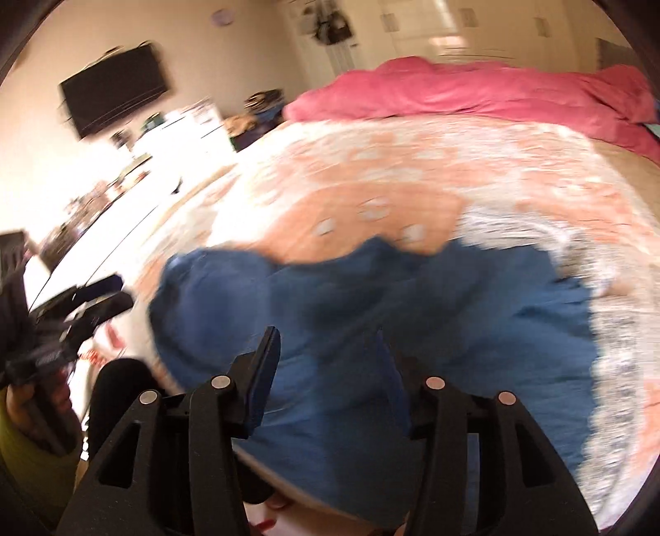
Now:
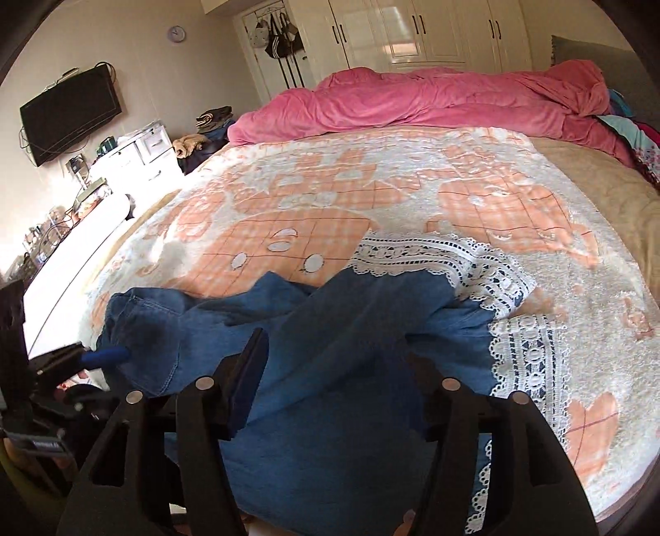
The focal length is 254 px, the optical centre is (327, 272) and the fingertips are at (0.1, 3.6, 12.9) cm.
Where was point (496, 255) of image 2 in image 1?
[585, 240]
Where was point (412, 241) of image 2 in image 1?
[513, 219]
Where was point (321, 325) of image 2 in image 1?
[445, 291]
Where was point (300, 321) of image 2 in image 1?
[423, 286]
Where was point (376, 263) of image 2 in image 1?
[481, 237]
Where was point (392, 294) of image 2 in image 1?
[507, 265]
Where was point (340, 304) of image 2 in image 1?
[460, 272]
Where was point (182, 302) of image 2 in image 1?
[263, 265]
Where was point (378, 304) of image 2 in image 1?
[497, 273]
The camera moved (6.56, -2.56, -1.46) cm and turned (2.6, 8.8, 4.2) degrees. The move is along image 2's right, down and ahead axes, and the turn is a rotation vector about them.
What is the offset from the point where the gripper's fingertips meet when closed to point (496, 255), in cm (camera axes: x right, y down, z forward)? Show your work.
Match in image 1: (585, 240)
Lens distortion: too large to triangulate
Depth by eye ≈ 19.8 cm
Right of the camera ≈ 15.7 cm
Down from the camera ≈ -1.6 cm
From the fingertips = (right, down, depth) - fingertips = (15.7, -1.6, 19.8) - (0.1, 3.6, 12.9) = (15.6, -5.2, 6.9) cm
Is that point where the fingertips would close? no
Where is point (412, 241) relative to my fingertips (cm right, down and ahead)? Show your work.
Match in image 1: (513, 219)
Lens distortion: too large to triangulate
Depth by eye ≈ 24.8 cm
Right of the camera ≈ 8.7 cm
Down from the camera ≈ -3.1 cm
From the fingertips = (right, down, depth) - fingertips = (8.7, -3.1, 24.8) - (0.1, 3.6, 12.9) = (8.6, -6.7, 11.9) cm
Is that point where the fingertips would close? no
